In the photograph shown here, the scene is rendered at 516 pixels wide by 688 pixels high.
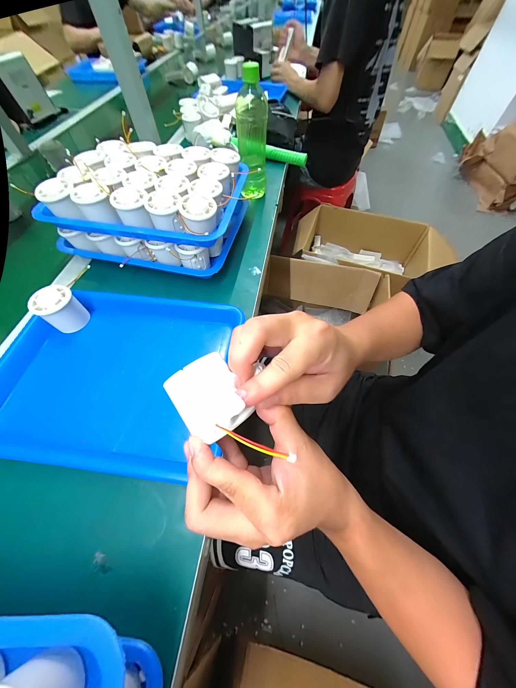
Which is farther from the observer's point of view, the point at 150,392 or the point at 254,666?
the point at 254,666

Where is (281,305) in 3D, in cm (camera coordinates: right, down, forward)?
(11.3, -18.6, 111.4)

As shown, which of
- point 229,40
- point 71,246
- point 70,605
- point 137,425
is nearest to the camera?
point 70,605

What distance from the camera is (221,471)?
15.2 cm

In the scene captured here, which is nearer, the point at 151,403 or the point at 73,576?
the point at 73,576

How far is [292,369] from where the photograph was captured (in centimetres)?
15.9

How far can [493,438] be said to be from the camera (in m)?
0.209

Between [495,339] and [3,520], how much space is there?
0.556 meters

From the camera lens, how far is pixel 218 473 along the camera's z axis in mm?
151

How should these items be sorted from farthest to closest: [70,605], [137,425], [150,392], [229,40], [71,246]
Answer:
[229,40] → [71,246] → [150,392] → [137,425] → [70,605]

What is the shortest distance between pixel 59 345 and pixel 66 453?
0.182 meters

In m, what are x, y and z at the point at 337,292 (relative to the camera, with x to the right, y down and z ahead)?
(0.312, -0.203, 0.910)

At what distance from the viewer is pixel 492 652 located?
7.13 inches

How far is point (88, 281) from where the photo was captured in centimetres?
43.5

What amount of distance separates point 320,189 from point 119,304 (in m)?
1.227

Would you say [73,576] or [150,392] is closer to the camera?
[73,576]

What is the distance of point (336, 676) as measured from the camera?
1.588ft

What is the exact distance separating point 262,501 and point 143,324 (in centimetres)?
33.5

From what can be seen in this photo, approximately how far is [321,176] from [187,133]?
2.244 ft

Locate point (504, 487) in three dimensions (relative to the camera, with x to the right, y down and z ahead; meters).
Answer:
(0.205, 0.119, 0.193)

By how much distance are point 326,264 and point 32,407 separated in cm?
90.1

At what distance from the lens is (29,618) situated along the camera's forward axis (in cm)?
16.1

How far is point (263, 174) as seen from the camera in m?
0.546
